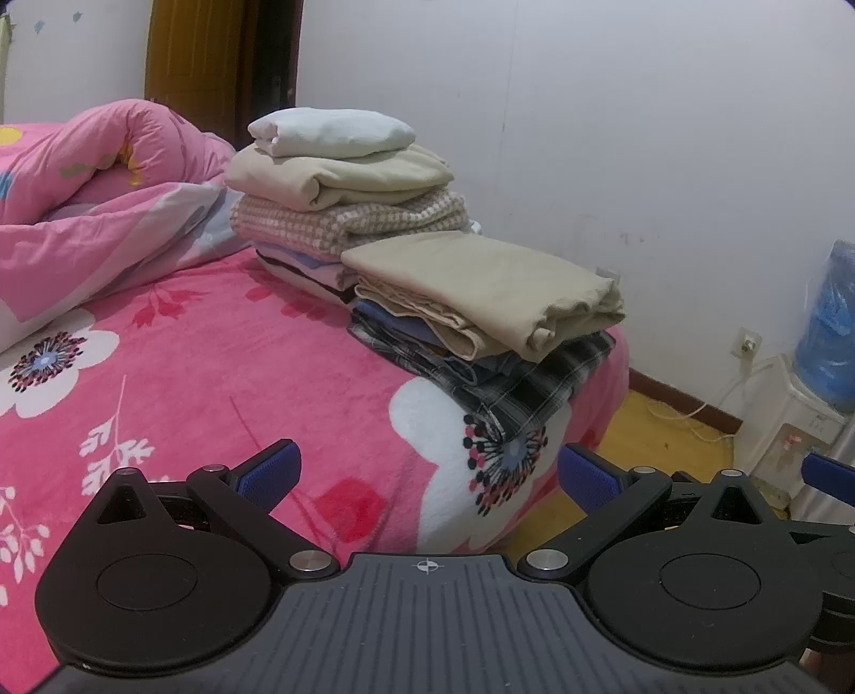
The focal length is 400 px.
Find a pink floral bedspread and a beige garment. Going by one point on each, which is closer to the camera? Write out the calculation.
Pink floral bedspread: pixel (212, 362), depth ≈ 38.0 cm
Beige garment: pixel (488, 294), depth ≈ 31.1 cm
Compare the depths: 31.1 < 38.0
Answer: beige garment
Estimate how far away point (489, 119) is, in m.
1.184
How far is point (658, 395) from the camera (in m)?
1.181
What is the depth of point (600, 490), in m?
0.104
